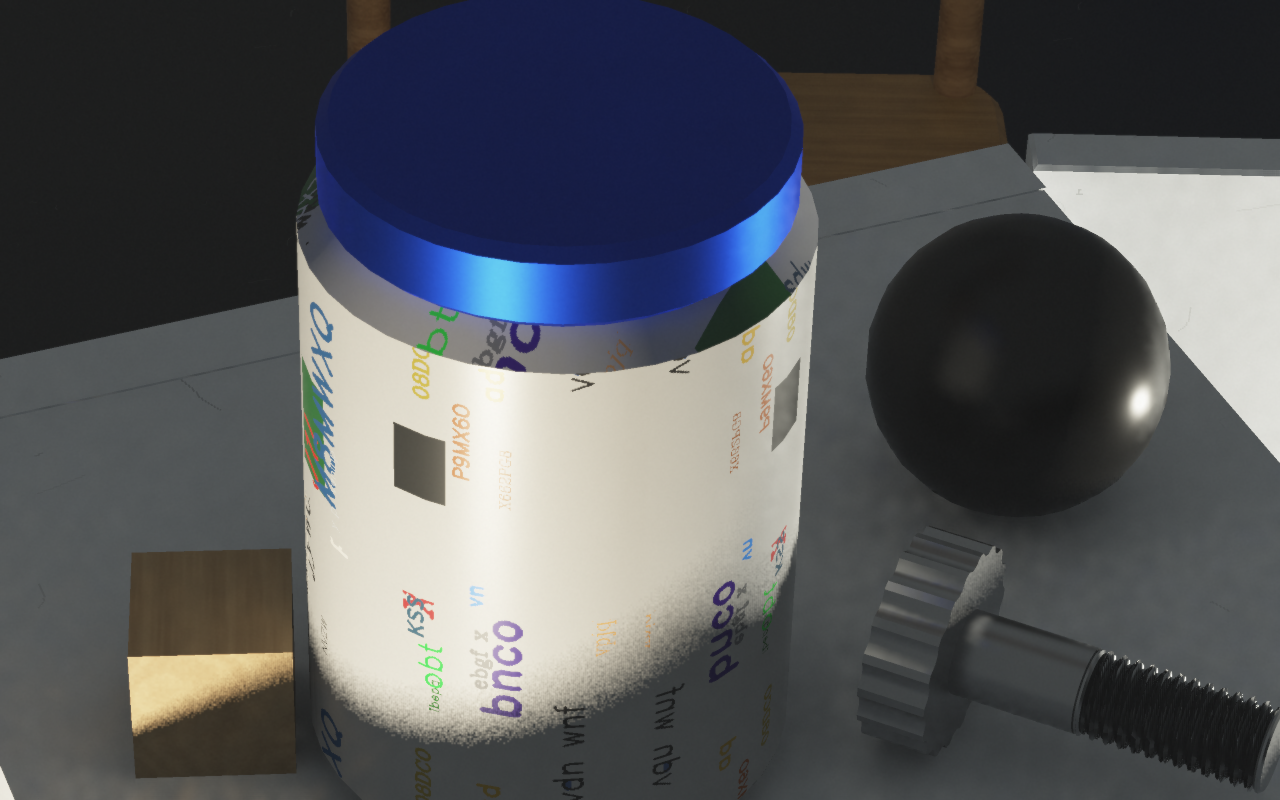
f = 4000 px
Input: the depth at pixel (2, 367) in mm?
Output: 785 mm
Input: the depth at the cube located at (212, 663) in mm?
Output: 679 mm
Input: the depth at pixel (388, 370) in mm?
Output: 620 mm
Input: the depth at the ball located at (1018, 365) in mm?
Output: 720 mm
Input: the depth at the bolt located at (1035, 674) in mm?
Output: 685 mm
